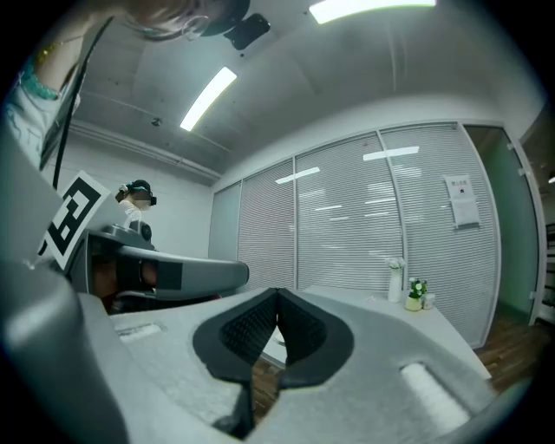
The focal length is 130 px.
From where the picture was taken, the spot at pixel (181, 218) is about 2.49 m away.
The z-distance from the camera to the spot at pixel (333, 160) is 1.45 m.
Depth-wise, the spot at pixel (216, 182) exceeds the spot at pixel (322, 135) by 1.54 m.
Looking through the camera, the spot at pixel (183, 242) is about 2.45 m away.
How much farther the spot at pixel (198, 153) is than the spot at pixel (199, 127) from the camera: 0.50 m.
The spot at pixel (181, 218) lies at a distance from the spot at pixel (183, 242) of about 0.53 m.
